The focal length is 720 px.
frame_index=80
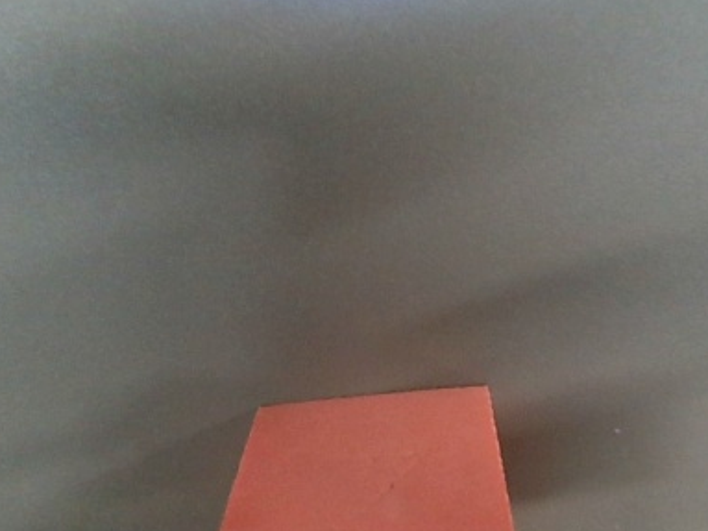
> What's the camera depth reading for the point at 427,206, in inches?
6.6
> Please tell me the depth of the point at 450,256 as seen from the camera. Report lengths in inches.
6.8
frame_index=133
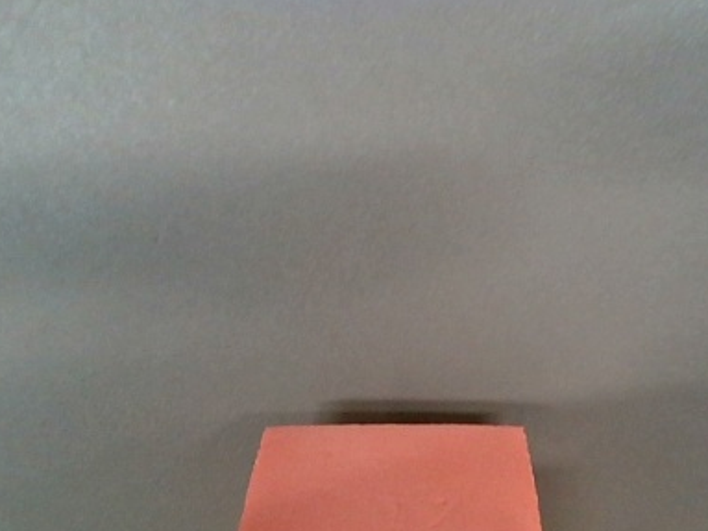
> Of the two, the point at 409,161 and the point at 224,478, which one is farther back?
point at 224,478
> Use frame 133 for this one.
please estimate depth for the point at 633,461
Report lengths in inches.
7.1
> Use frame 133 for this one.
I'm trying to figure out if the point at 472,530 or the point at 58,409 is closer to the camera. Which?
point at 472,530
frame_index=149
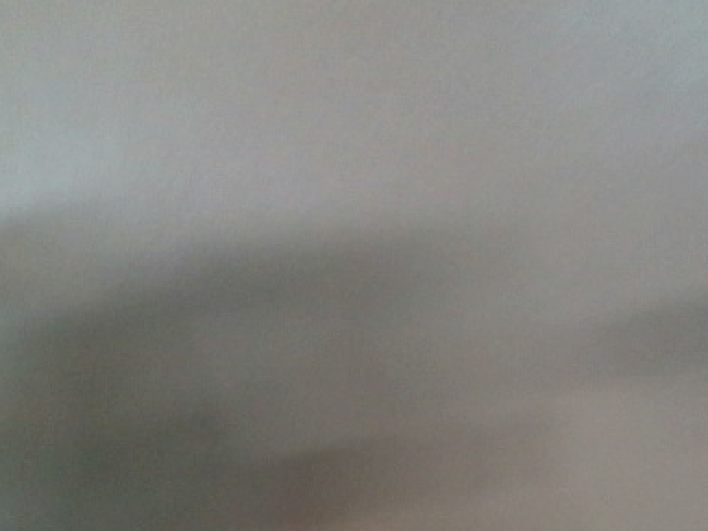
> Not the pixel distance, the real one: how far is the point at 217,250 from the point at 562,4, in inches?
6.8
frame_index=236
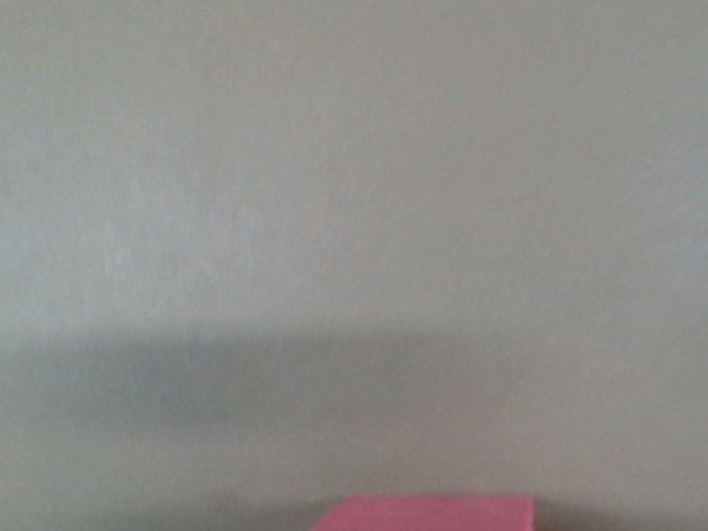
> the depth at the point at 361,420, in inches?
9.1
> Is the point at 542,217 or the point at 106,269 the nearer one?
point at 542,217
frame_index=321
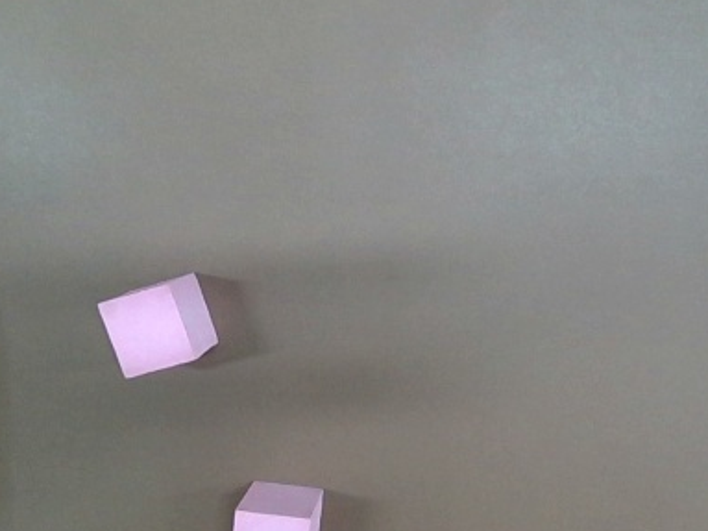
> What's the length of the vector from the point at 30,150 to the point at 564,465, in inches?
20.6
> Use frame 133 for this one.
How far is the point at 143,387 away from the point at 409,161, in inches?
3.7
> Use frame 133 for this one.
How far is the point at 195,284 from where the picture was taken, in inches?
7.4
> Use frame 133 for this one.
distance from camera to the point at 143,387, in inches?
7.7
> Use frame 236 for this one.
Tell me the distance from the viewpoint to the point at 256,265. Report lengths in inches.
9.5
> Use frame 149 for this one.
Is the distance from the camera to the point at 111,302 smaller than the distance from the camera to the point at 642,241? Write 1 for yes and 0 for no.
0
